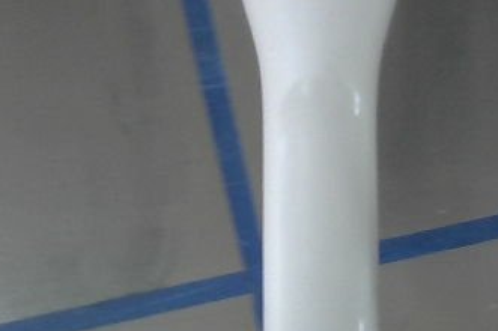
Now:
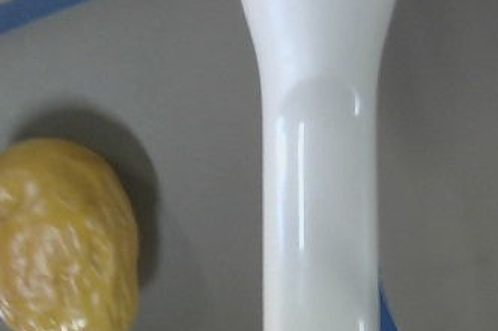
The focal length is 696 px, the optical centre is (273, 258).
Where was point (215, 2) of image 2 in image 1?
out of view
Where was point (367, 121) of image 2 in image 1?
moved
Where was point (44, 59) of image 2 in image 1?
out of view
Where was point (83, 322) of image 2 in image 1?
out of view
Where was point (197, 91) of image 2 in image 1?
out of view
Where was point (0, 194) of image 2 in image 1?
out of view
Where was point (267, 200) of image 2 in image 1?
moved
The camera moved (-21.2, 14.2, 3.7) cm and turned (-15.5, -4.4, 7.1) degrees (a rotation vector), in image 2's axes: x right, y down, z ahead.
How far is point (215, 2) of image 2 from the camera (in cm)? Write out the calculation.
Match in image 1: out of view, so can't triangulate
Depth ≈ 26.8 cm
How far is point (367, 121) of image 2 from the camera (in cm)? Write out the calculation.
Match in image 1: it moved, so can't triangulate
Depth ≈ 14.1 cm
